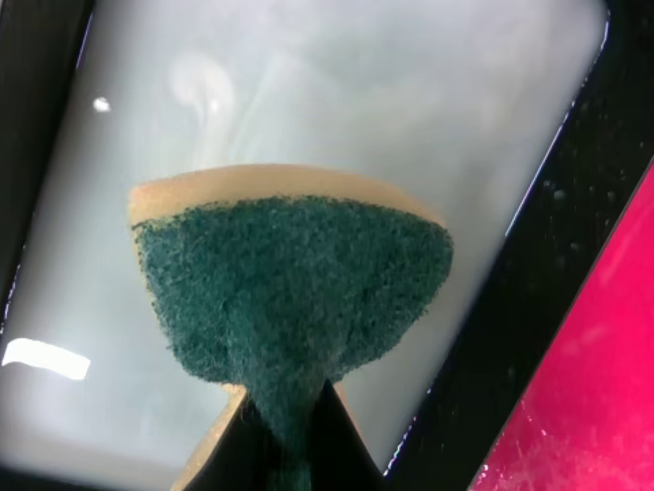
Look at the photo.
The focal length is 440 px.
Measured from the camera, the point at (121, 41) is 14.1 cm away.
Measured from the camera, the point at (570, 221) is 16.2 cm away.
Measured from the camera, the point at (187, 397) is 17.8 cm away.
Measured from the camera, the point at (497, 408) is 16.4 cm away.
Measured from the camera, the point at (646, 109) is 15.0 cm away.
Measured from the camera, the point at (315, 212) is 7.4 cm away.
